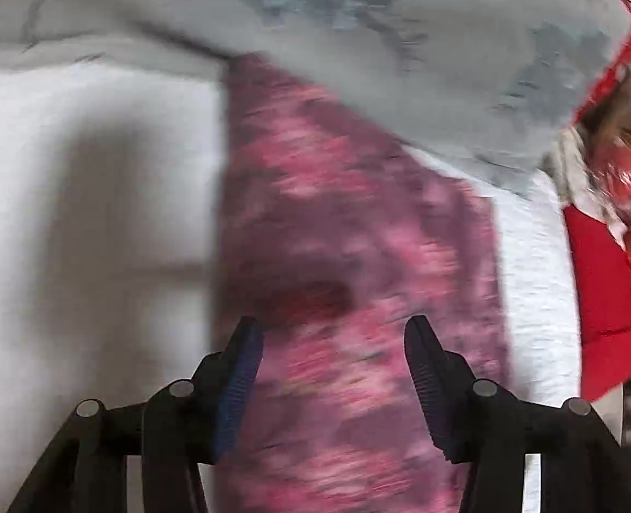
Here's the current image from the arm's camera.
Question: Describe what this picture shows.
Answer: A black two-fingered gripper is held over a purple and pink floral cloth on a white fabric surface, with grey patterned fabric at the top and something red at the right edge.

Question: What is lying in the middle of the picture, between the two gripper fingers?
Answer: It is a piece of purple cloth with a pink floral pattern.

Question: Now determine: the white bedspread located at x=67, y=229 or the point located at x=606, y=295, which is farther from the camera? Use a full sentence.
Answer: Of the white bedspread located at x=67, y=229 and the point located at x=606, y=295, the more distant from the viewpoint is the point located at x=606, y=295.

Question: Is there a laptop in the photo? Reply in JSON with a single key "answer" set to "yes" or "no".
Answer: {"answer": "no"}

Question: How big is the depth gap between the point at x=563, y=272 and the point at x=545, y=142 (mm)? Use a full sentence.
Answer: Compared with the point at x=545, y=142, the point at x=563, y=272 is farther from the lens by 98 millimeters.

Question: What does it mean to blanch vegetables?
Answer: Boil briefly, then cool in ice water.

